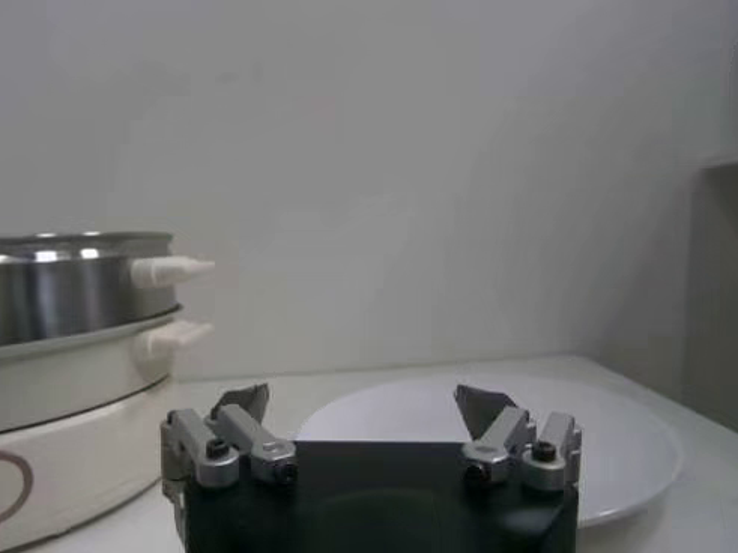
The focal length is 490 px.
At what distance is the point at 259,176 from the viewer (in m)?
0.748

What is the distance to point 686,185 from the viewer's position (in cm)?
80.0

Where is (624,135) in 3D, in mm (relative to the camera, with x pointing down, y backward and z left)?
(-219, -786, -396)

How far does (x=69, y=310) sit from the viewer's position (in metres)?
0.343

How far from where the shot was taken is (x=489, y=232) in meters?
0.782

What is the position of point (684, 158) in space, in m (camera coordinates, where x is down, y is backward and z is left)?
(-0.185, -0.796, -0.494)

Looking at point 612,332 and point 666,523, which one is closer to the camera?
point 666,523

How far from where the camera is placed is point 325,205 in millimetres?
760

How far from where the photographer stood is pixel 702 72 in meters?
0.786

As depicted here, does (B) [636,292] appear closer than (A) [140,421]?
No

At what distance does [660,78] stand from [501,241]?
0.348 meters

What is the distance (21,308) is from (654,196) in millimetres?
849

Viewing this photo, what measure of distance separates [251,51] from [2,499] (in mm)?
646

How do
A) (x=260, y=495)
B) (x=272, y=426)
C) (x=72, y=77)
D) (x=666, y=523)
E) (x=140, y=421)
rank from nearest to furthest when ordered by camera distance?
(x=260, y=495) → (x=666, y=523) → (x=140, y=421) → (x=272, y=426) → (x=72, y=77)

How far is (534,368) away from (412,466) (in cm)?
63.4

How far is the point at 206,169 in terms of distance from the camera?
74.2 cm

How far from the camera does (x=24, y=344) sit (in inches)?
12.57

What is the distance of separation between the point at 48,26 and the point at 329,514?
2.846 ft

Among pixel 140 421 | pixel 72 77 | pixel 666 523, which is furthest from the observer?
pixel 72 77

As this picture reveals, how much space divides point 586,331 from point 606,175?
249mm

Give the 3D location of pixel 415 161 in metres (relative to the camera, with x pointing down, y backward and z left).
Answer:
(-0.177, -0.764, -0.071)

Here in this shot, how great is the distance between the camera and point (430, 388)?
1.967ft
